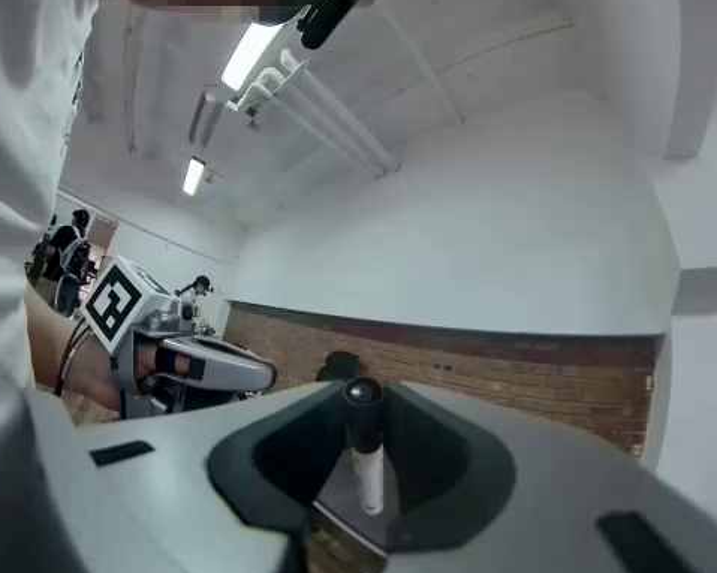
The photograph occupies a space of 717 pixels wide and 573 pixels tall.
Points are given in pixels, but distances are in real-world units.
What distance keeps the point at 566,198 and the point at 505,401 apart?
3.556ft

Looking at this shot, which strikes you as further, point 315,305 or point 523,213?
point 315,305

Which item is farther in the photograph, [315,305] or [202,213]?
[202,213]

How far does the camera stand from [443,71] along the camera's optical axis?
3.802 ft

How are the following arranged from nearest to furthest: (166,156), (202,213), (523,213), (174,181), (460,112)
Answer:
1. (523,213)
2. (460,112)
3. (166,156)
4. (174,181)
5. (202,213)

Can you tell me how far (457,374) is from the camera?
1.15 meters

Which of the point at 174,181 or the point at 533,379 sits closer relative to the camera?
the point at 533,379

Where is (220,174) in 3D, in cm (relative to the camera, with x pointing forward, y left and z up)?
(275.9, 200.5, 160.3)

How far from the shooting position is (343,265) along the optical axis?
1.91 m

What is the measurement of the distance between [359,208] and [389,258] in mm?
716

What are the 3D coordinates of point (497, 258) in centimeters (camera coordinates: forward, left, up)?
(106.2, -72.9, 14.3)

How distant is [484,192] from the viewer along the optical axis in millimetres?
1209

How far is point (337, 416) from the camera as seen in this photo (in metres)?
0.10

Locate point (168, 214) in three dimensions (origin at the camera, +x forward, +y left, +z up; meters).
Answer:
(3.401, 3.585, 1.305)

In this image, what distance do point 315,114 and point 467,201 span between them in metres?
1.27

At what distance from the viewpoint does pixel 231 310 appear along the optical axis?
4.16 m

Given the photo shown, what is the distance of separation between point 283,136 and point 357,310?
1973 millimetres

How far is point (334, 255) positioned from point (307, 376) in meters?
1.15

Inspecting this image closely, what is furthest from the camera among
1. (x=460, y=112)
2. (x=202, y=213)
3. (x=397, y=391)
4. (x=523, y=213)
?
(x=202, y=213)

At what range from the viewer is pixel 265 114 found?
1612 mm

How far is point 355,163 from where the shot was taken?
1.87 meters

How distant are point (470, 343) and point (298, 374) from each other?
1606 millimetres

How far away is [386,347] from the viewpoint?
1.53 m
